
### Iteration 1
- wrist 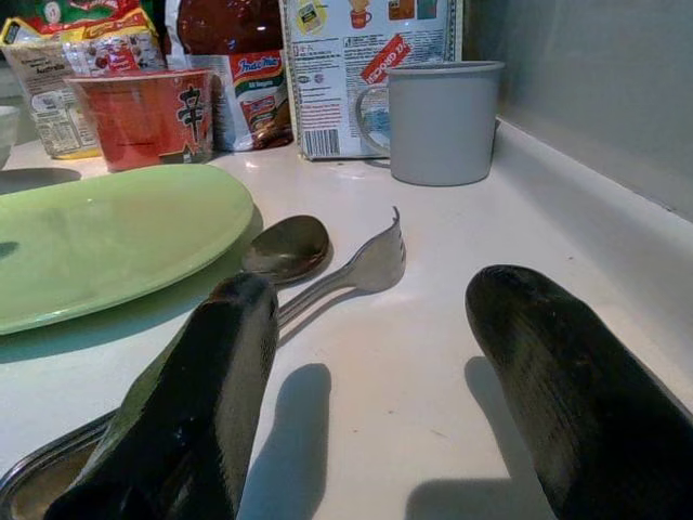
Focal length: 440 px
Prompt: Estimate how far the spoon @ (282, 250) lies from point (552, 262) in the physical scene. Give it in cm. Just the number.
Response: 12.7

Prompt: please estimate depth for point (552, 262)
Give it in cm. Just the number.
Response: 20.0


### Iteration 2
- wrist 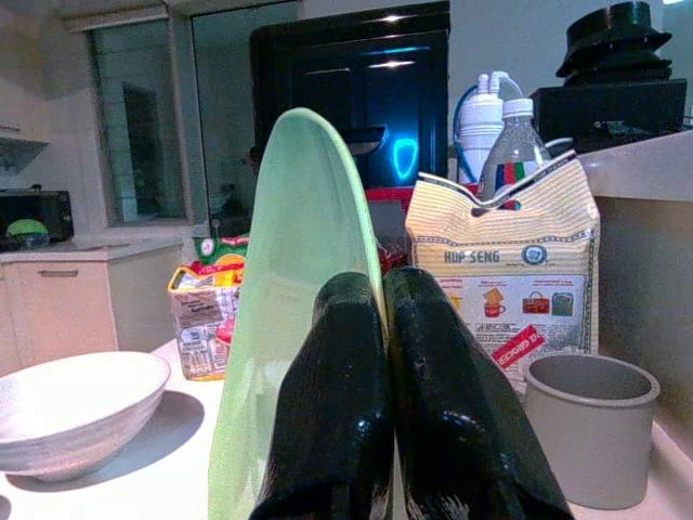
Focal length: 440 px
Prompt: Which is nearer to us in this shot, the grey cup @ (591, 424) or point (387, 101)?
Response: grey cup @ (591, 424)

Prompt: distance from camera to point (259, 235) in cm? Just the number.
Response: 21.9

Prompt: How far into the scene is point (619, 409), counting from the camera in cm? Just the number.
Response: 27.4

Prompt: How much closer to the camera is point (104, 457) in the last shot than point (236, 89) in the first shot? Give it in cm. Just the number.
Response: 9.3

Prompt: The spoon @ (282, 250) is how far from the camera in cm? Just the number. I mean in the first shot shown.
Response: 21.2


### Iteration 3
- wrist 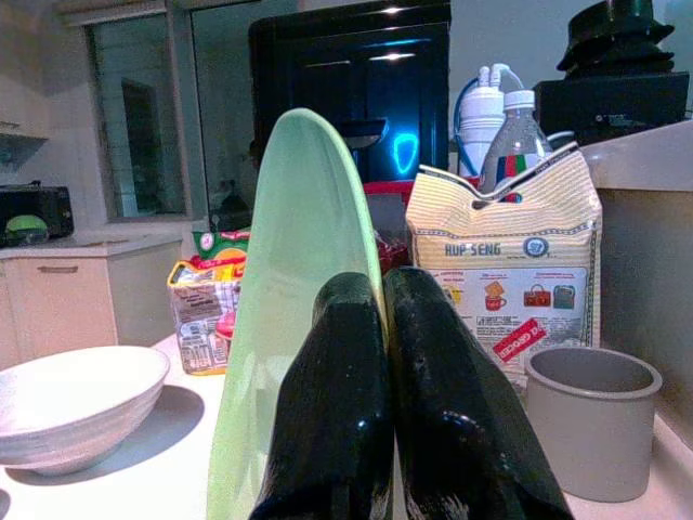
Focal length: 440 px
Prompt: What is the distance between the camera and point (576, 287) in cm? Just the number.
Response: 33.9

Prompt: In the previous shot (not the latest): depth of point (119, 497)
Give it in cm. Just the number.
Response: 31.9

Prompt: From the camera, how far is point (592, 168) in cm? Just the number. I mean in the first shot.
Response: 21.9

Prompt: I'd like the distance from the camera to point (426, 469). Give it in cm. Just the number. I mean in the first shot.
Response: 10.8

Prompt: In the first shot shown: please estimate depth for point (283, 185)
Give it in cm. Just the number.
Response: 34.6

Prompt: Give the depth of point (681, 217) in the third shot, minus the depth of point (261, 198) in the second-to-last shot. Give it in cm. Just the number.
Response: 7.5

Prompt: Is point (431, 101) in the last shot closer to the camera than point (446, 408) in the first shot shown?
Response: Nope.

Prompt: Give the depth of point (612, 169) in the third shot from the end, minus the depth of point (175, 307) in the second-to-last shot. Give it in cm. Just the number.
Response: -31.5

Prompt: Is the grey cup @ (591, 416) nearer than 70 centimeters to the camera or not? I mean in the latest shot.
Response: Yep.

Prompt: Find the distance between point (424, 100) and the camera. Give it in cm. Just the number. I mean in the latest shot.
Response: 60.1

